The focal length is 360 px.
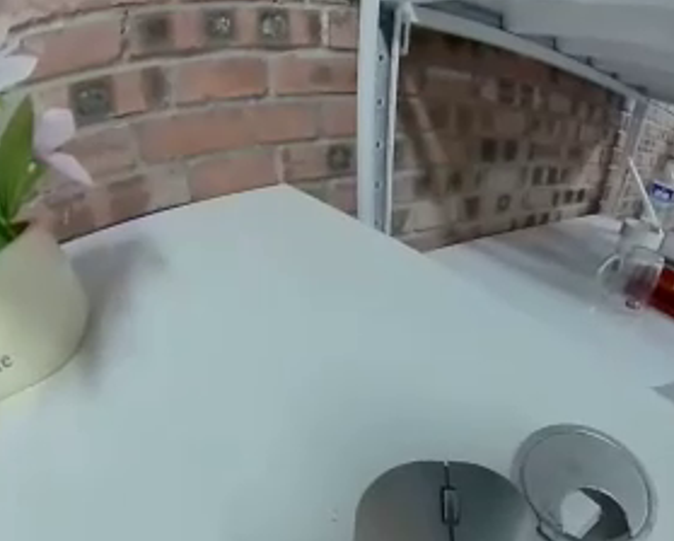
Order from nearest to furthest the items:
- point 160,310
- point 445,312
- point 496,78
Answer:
point 445,312, point 160,310, point 496,78

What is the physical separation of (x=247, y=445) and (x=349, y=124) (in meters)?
0.51

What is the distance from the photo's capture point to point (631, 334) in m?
0.42

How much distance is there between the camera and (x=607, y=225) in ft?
2.97

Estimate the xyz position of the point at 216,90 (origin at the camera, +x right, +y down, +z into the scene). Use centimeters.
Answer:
(-15.2, -22.2, 46.0)

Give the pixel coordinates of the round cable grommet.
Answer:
(583, 486)

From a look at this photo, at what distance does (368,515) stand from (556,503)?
7.6cm

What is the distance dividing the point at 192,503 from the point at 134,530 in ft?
0.08

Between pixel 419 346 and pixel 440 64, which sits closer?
pixel 419 346

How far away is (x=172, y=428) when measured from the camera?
15.9cm

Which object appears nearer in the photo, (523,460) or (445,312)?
(523,460)

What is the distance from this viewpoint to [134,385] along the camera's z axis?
18.9 centimetres

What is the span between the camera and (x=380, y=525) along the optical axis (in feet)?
0.28

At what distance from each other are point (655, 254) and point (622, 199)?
2.452 feet

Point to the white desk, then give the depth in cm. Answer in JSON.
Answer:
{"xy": [218, 419], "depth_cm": 16.3}

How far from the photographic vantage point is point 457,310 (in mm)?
229

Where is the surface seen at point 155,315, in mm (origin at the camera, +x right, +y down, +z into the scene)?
(-124, 25, 251)

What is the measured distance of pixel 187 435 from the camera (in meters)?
0.15

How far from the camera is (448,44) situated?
0.58 metres
